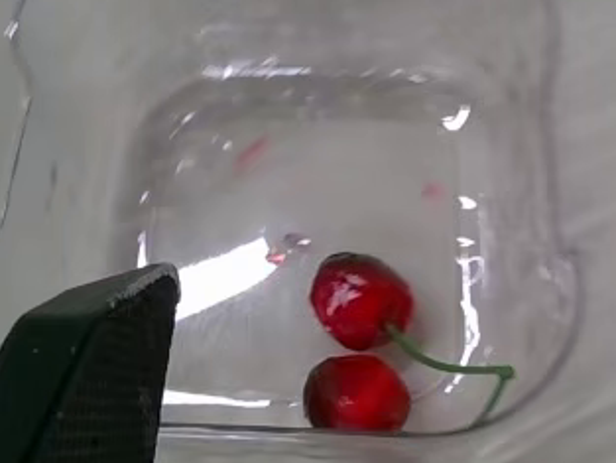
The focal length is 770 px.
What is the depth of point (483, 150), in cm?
27.0
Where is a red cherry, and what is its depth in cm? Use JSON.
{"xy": [355, 391], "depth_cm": 20.5}
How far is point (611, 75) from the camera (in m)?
0.280
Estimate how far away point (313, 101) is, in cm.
28.3
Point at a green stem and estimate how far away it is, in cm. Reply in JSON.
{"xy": [504, 371], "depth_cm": 23.7}
